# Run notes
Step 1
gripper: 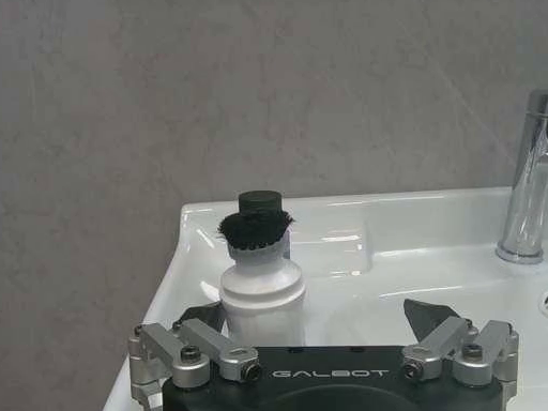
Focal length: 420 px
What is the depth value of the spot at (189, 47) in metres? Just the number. 0.470
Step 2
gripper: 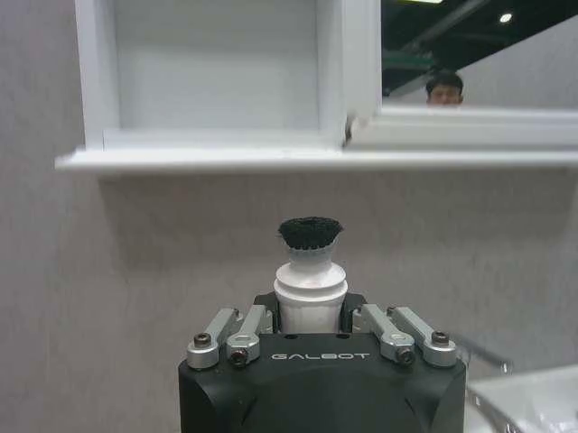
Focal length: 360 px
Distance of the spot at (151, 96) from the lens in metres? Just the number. 0.468
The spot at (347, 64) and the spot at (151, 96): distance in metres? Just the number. 0.256
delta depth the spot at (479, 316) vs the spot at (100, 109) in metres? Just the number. 0.243
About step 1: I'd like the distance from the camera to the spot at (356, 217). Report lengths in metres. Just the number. 0.501
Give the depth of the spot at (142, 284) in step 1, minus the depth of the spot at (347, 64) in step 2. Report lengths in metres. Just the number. 0.129
